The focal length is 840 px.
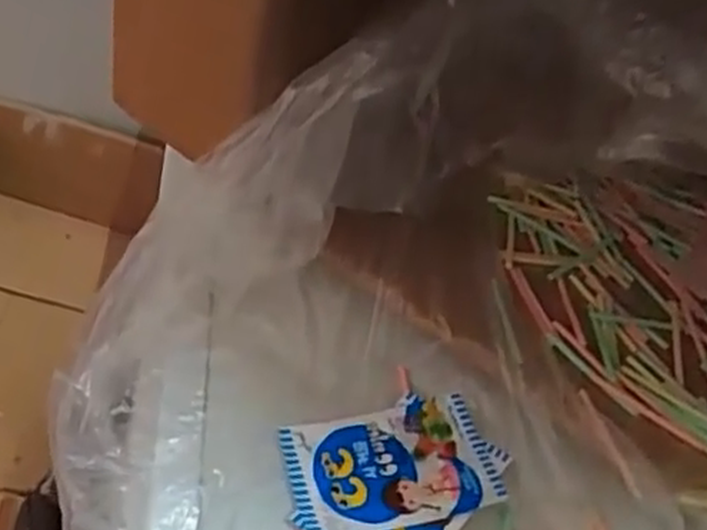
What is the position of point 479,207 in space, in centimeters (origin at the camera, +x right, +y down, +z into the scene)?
(8.1, -3.7, 55.0)

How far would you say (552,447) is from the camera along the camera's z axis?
0.440 m

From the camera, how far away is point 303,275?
19.17 inches

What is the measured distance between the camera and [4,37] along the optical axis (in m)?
0.807

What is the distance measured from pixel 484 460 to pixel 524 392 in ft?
0.140

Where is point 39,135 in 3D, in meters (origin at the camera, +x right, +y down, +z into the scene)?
(-0.342, -0.142, 0.905)

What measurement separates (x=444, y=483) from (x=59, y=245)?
72.4 cm

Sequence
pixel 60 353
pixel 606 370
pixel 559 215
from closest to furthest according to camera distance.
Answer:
pixel 606 370, pixel 559 215, pixel 60 353

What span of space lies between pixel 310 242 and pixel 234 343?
0.234ft

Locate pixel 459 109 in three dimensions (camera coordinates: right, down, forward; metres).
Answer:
(0.063, -0.093, 0.507)

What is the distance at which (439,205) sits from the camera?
1.760ft

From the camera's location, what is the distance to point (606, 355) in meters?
0.476

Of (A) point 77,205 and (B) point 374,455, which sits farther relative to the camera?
(A) point 77,205

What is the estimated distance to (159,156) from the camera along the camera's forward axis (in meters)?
0.906

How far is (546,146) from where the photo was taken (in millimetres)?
520

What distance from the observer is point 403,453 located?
1.450ft

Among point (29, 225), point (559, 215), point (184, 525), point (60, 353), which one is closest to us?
point (184, 525)

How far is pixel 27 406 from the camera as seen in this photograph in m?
0.837

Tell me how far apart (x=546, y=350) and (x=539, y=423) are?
4.3cm

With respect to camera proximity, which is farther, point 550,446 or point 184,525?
point 550,446

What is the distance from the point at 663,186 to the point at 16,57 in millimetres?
619

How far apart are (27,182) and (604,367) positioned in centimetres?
73.1
